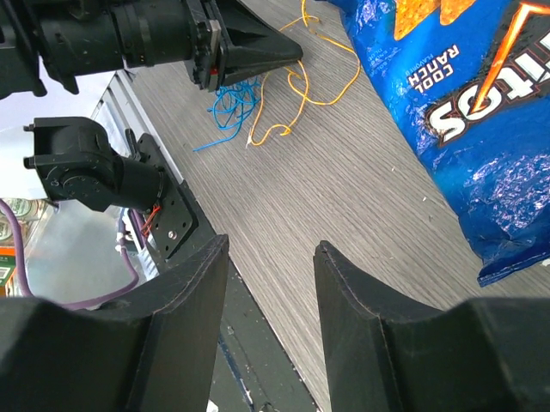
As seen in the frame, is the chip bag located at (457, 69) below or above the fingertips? above
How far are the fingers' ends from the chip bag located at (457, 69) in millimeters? 181 millimetres
